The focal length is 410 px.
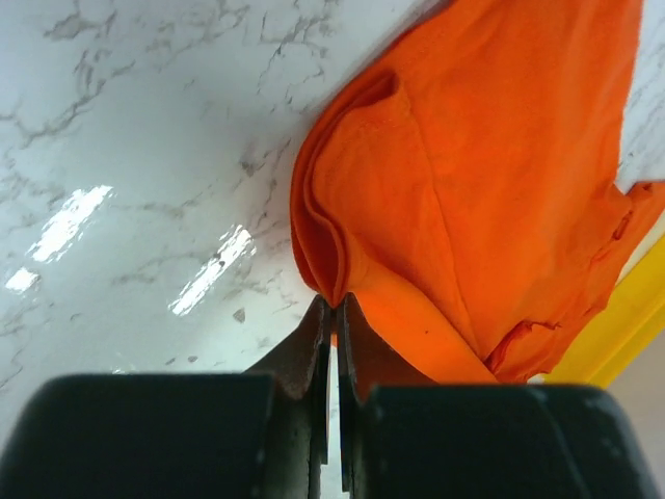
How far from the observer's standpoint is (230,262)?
0.192 meters

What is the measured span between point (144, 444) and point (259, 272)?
178mm

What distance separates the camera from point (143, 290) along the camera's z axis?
17.5cm

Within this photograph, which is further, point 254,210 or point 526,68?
point 526,68

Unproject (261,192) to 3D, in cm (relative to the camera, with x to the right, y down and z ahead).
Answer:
(-3.4, -2.6, 18.0)

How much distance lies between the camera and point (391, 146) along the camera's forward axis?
201 millimetres

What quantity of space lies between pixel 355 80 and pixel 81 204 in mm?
117

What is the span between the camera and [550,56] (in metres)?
0.222

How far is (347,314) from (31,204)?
0.110 m

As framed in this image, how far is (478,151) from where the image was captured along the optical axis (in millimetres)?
237

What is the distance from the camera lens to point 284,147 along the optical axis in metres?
0.173

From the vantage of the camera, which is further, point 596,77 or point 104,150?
point 596,77

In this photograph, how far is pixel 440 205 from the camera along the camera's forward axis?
0.810ft

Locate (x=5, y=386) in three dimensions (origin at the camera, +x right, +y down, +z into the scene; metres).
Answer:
(-0.135, 0.055, 0.164)

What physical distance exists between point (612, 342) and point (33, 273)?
0.717 metres

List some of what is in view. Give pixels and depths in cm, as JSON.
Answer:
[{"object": "cloth", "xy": [468, 177], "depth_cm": 24.5}]

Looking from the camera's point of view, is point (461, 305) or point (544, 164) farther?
point (461, 305)

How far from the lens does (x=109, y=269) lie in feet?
0.528
